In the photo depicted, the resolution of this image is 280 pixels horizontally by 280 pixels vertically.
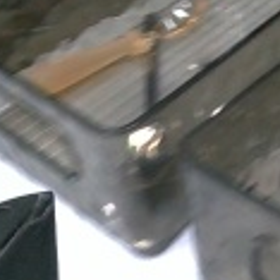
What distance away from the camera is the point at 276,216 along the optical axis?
0.143 metres

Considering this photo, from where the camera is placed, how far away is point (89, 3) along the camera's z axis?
0.345m

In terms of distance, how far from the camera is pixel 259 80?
0.619ft

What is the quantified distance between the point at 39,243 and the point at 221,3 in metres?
0.331

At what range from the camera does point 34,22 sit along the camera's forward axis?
324 mm

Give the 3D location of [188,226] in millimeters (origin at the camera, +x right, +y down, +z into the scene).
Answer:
(23, 40, 241)

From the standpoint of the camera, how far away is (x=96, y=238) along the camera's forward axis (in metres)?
0.246

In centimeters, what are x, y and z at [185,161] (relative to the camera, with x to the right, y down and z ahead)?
(1.5, 0.7, 16.5)

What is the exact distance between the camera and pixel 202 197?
168mm

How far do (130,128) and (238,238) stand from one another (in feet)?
0.176

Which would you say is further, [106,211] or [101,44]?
[101,44]

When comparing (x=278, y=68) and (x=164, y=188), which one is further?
(x=164, y=188)

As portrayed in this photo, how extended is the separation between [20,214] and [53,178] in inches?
6.75

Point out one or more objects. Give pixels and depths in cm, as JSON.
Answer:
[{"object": "wooden-handled spoon", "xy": [115, 56], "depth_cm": 35.1}]

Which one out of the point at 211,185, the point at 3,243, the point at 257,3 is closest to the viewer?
the point at 3,243

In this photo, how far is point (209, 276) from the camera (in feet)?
0.666

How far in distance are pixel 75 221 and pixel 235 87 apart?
102mm

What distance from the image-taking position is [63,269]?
23.6 centimetres
